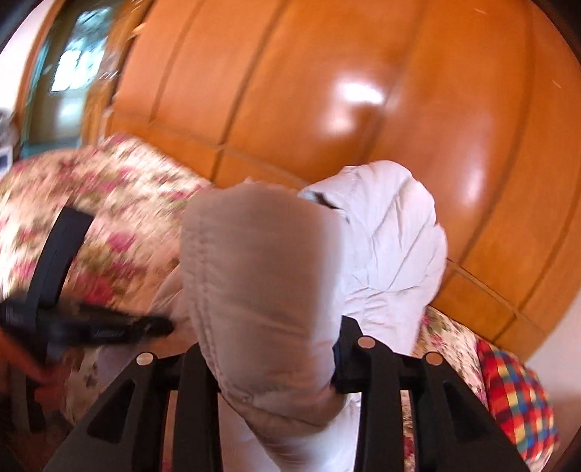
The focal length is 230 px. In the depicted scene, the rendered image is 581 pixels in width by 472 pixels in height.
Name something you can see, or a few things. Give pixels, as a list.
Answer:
- checked cushion (516, 400)

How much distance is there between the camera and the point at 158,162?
64.9 centimetres

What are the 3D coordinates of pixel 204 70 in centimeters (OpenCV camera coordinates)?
(-26.3, -52.0, 55.5)

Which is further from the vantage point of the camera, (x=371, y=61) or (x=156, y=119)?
(x=156, y=119)

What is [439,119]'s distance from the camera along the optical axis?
16.33 inches

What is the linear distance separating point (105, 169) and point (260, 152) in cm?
50.1

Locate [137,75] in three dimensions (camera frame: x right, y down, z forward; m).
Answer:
(-0.624, -0.675, 0.628)

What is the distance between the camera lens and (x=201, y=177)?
26.59 inches

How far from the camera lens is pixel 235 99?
0.564 metres

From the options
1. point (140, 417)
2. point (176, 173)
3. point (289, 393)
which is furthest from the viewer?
point (176, 173)

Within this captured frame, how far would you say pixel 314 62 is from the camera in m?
0.465

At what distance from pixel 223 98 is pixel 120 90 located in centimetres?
64.3

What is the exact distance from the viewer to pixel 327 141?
1.746 ft

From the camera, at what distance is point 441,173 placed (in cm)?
45.8

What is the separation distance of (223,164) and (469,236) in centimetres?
71.2

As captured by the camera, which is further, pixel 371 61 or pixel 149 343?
pixel 371 61

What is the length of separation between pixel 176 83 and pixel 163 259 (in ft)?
2.083

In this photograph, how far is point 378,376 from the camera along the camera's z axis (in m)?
0.064
